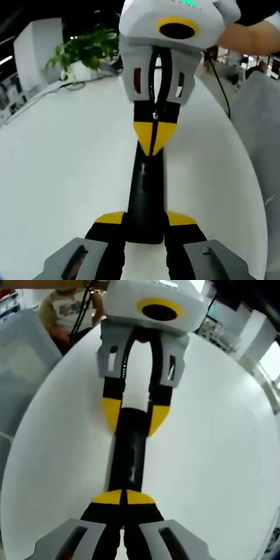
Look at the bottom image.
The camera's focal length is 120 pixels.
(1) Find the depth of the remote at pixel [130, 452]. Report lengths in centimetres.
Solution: Approximately 13.9 centimetres.
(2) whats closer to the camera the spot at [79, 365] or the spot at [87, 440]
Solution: The spot at [87, 440].
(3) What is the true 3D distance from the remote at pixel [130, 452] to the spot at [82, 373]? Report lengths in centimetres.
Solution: Approximately 16.3 centimetres.
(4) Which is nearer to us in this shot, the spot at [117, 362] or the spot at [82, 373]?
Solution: The spot at [117, 362].
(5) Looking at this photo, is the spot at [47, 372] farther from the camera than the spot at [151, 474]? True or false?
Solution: True.
